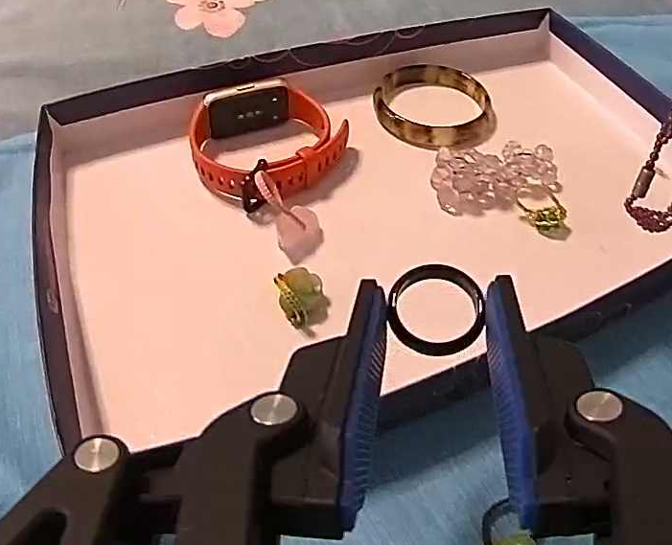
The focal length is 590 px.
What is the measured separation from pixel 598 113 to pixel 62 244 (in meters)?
0.28

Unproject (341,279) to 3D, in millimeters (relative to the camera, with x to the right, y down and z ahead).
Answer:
(2, 3, 229)

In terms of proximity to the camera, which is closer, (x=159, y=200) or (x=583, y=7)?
(x=159, y=200)

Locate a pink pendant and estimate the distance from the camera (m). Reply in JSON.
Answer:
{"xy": [297, 235], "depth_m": 0.238}

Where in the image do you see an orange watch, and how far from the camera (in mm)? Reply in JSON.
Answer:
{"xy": [264, 141], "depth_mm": 278}

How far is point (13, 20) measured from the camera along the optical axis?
437 mm

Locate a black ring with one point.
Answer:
(432, 351)

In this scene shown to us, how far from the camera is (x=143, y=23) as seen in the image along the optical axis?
0.45 metres

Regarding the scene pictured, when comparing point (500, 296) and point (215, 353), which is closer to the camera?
point (500, 296)

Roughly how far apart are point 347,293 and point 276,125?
0.346 feet

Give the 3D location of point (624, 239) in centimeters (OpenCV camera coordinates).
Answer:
(12.7, -1.1, 24.0)

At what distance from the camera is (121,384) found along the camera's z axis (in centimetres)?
19.9

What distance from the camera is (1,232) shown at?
237 millimetres

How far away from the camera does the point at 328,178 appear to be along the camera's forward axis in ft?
0.86

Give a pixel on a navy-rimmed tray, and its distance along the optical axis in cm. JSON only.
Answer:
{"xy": [46, 219], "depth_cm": 21.7}

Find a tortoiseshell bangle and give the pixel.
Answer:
(432,103)

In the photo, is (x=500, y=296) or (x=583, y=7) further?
(x=583, y=7)

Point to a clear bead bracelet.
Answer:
(493, 174)

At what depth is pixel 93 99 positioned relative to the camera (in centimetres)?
25.8

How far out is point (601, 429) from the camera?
0.245ft

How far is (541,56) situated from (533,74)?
0.02m

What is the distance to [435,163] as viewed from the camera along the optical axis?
0.842ft

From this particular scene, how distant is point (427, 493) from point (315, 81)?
208 mm
